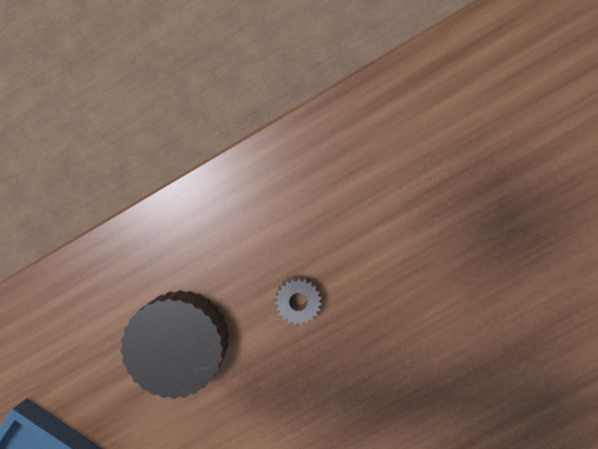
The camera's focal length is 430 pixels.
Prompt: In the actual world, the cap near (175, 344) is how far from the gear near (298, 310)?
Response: roughly 6.7 centimeters

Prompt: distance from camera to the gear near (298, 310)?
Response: Looks like 23.3 centimeters.

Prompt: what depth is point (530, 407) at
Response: Depth: 24.6 centimeters.

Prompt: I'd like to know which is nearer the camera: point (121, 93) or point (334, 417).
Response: Point (334, 417), it seems.

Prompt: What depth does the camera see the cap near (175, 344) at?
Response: It's roughly 22.5 centimeters from the lens.

